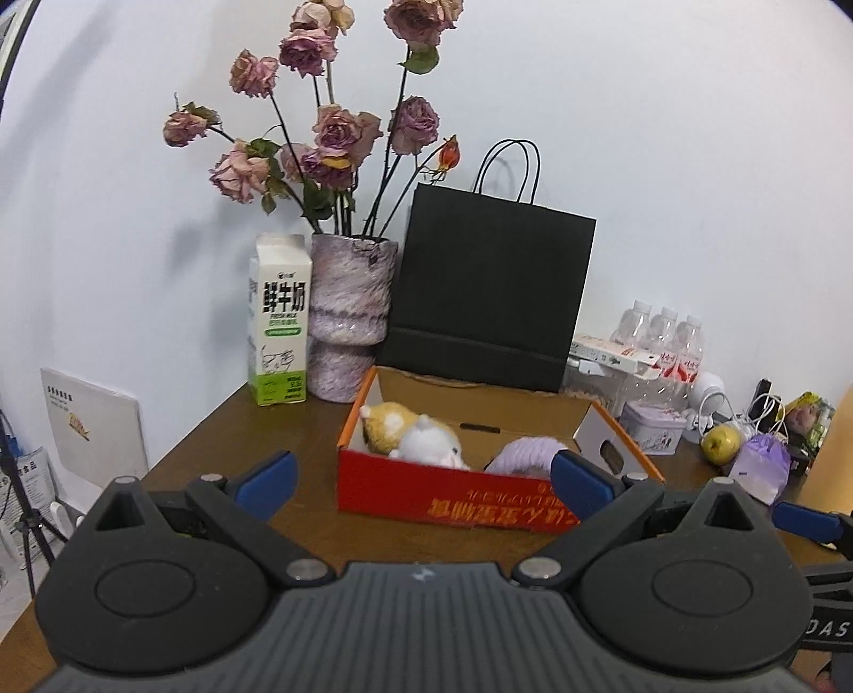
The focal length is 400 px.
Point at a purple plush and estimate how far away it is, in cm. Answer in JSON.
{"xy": [525, 456], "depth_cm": 36.4}
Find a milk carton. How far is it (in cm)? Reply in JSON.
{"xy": [280, 268], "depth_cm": 48.3}
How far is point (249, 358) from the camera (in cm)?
53.9
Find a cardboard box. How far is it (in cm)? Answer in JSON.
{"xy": [487, 417], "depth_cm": 56.8}
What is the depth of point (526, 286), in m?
0.524
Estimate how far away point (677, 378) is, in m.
0.615
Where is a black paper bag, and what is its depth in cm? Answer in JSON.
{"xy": [487, 294], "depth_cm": 53.3}
